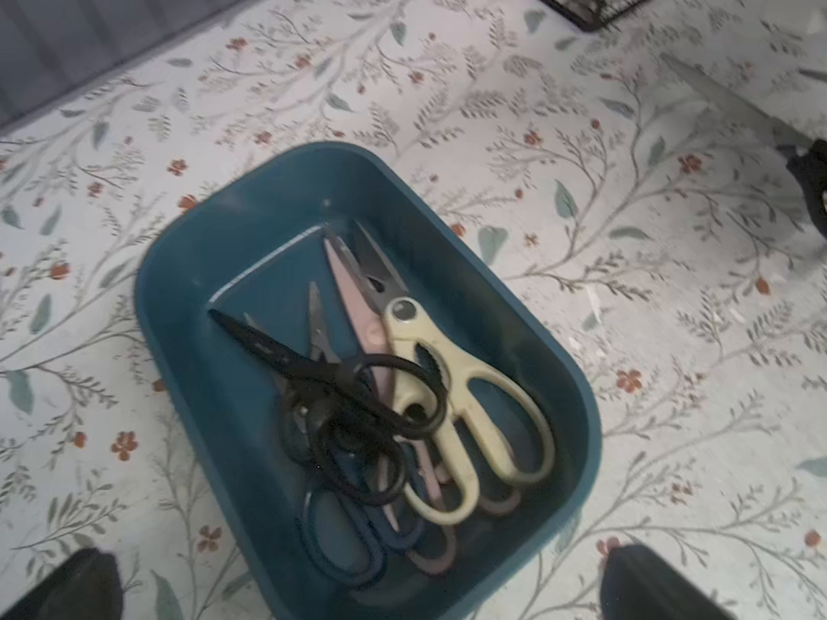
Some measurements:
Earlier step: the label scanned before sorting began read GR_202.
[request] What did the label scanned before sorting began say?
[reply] The label read GR_202.
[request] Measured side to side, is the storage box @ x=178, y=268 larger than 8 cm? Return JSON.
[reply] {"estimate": true}
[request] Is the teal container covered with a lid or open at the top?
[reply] Open at the top
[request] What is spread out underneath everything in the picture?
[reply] A floral-patterned cloth
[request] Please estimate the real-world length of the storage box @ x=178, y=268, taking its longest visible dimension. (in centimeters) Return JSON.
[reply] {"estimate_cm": 24.5}
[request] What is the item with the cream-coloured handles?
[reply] A pair of scissors
